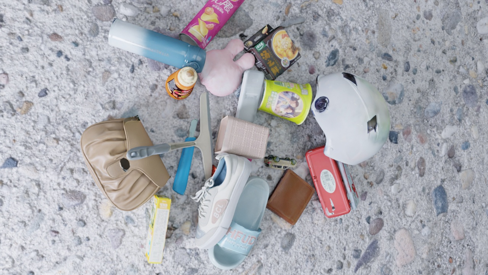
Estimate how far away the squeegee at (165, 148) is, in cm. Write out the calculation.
Opposite edges: (126, 155), (213, 154)
Actual size across the line of sight ≈ 19.7 cm
Size in the image = √((213 − 126)² + (155 − 154)²) = 87 px
Focal length ≈ 350 px
Distance = focal length × actual size ÷ size in the image = 350 × 19.7 ÷ 87 = 79.3 cm
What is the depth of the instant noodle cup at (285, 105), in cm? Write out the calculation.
Opposite edges: (262, 95), (310, 105)
Actual size across the line of sight ≈ 13.0 cm
Size in the image = √((310 − 262)² + (105 − 95)²) = 49 px
Distance = focal length × actual size ÷ size in the image = 350 × 13.0 ÷ 49 = 92.9 cm
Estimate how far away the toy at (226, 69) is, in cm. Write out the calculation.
Opposite edges: (201, 83), (243, 45)
Actual size across the line of sight ≈ 14.5 cm
Size in the image = √((243 − 201)² + (83 − 45)²) = 57 px
Distance = focal length × actual size ÷ size in the image = 350 × 14.5 ÷ 57 = 89.0 cm
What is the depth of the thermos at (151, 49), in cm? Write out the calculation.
Opposite edges: (108, 31), (204, 63)
Actual size across the line of sight ≈ 23.4 cm
Size in the image = √((204 − 108)² + (63 − 31)²) = 101 px
Distance = focal length × actual size ÷ size in the image = 350 × 23.4 ÷ 101 = 81.1 cm
